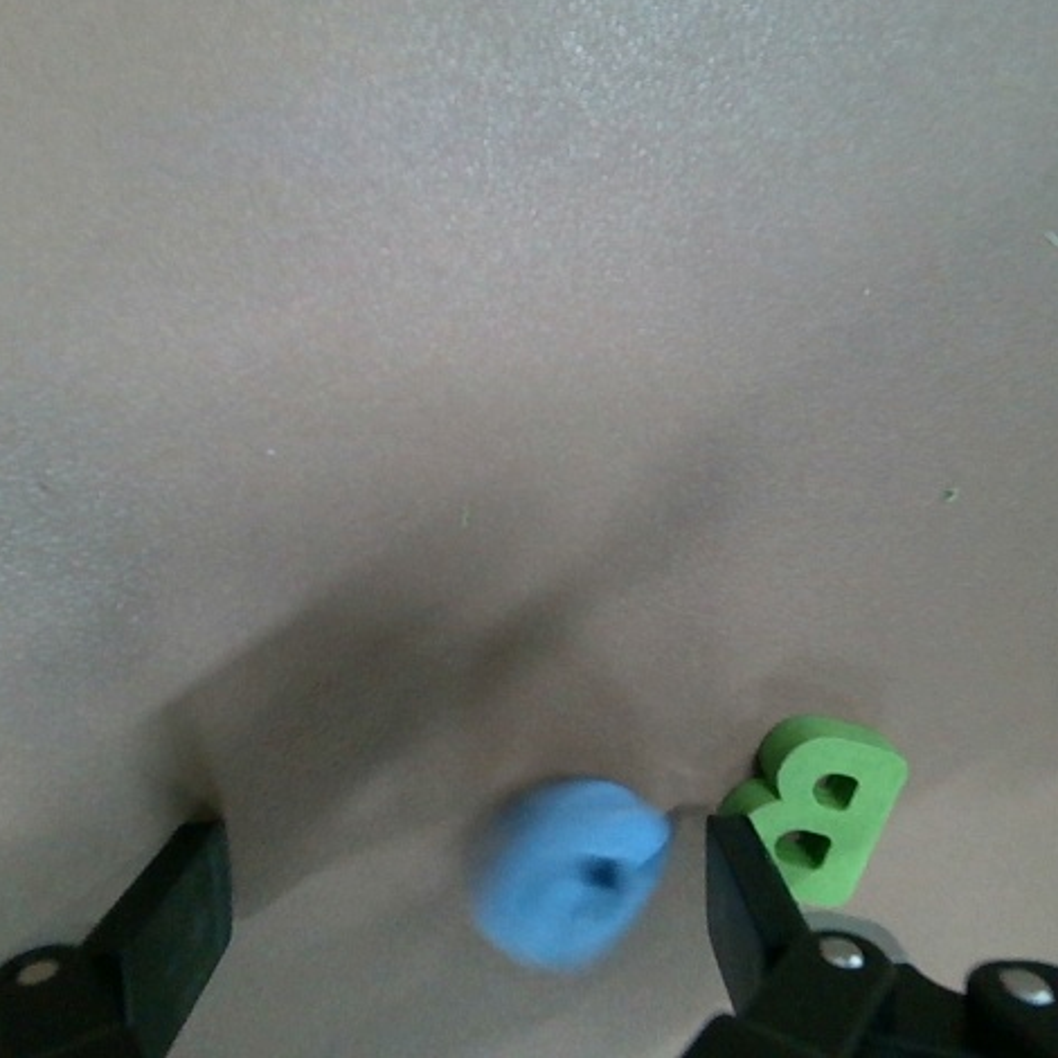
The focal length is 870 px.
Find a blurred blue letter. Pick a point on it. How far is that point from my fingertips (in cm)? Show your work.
Where the fingertips would meet: at (468, 838), depth ≈ 16.4 cm
Blurred blue letter: at (572, 872), depth ≈ 14.5 cm
Forward = object depth − fingertip depth = 14.5 − 16.4 = -1.9 cm
Right of the fingertips ≈ 1.9 cm
Down from the fingertips ≈ -0.1 cm
Total distance = √(forward² + right² + down²) = √((-1.9)² + 1.9² + (-0.1)²) = 2.7 cm
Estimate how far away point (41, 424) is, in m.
0.128
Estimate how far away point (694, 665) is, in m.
0.147
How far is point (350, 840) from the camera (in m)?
0.149
